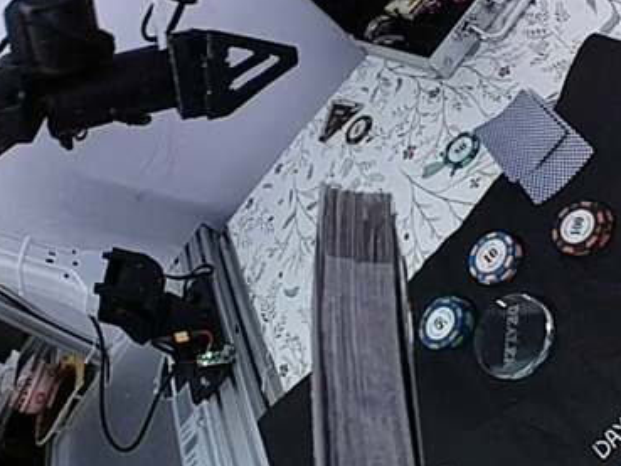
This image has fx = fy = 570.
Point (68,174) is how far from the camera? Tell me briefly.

I'd say 79.1 centimeters.

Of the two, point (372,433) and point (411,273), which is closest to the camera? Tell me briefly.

Point (372,433) is nearer.

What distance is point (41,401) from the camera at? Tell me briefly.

97.0 centimeters or so.

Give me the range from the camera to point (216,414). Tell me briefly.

Maybe 61.0 centimeters.

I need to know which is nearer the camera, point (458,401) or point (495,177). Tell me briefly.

Point (458,401) is in front.

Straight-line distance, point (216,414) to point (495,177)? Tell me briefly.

That's roughly 38.8 centimeters.

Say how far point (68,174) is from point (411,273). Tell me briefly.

About 54.9 centimeters apart.

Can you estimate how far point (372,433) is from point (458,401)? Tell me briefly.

33.7 centimeters

